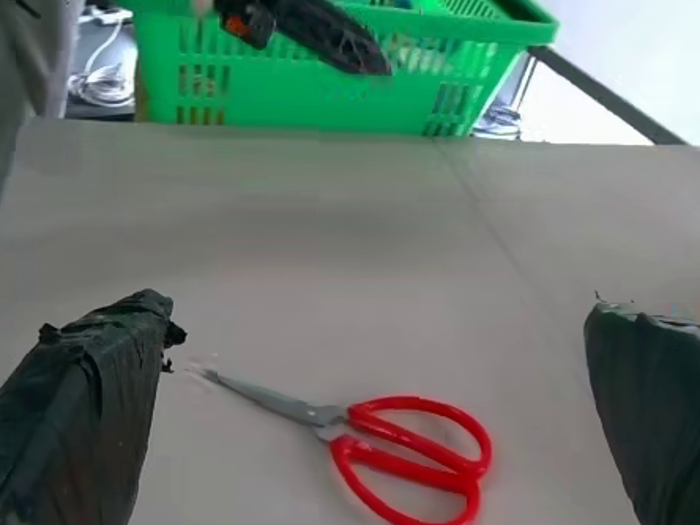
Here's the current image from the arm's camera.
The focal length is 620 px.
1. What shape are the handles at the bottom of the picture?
They are two rounded, elongated loops.
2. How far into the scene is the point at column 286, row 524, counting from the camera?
About 0.279 metres
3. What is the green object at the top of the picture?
It is a plastic basket with slotted sides.
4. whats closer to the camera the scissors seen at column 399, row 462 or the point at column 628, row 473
The point at column 628, row 473
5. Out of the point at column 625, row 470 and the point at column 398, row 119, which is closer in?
The point at column 625, row 470
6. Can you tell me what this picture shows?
A pair of red-handled scissors lies on a grey surface between two dark, wrapped gripper fingers, with a green plastic basket behind.
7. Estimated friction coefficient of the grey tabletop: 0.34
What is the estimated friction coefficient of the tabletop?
It is 0.34.
